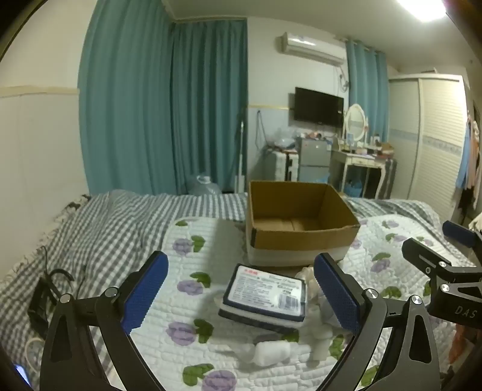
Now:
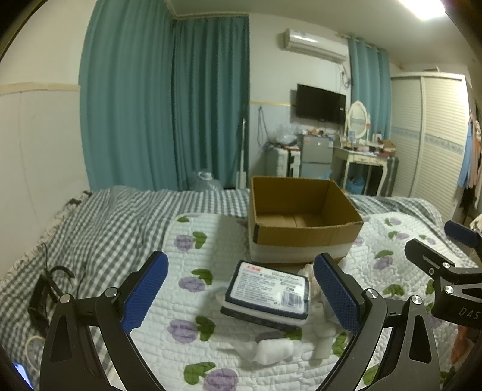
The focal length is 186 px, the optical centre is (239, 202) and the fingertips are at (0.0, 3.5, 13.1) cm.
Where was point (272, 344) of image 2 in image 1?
[269, 346]
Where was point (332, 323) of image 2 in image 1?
[329, 325]
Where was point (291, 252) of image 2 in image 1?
[288, 256]
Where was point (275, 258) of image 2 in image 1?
[272, 261]
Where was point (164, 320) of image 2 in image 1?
[162, 323]
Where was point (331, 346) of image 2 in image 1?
[328, 348]
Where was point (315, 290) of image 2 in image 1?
[312, 293]
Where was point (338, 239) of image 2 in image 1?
[335, 242]
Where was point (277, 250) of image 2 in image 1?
[275, 254]
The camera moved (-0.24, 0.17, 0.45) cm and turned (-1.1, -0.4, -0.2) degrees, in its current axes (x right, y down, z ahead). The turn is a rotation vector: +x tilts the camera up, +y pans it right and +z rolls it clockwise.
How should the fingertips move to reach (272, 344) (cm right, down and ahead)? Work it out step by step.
In image 1: (269, 346)
Lens distortion: too large to triangulate
Depth by eye ≈ 18.2 cm
Right of the camera ≈ 4.2 cm
Down from the camera ≈ 17.9 cm
From the fingertips = (right, down, depth) - fingertips = (4.2, 17.9, 18.2) - (0.0, 3.5, 13.1) = (4.2, 14.4, 5.1) cm
Would closing now pinch that exact spot? no
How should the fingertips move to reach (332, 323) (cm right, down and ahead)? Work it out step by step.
In image 1: (329, 325)
Lens distortion: too large to triangulate
Depth by eye ≈ 20.9 cm
Right of the camera ≈ 14.0 cm
Down from the camera ≈ 18.1 cm
From the fingertips = (right, down, depth) - fingertips = (14.0, 18.1, 20.9) - (0.0, 3.5, 13.1) = (14.0, 14.6, 7.8) cm
Would closing now pinch that exact spot? no
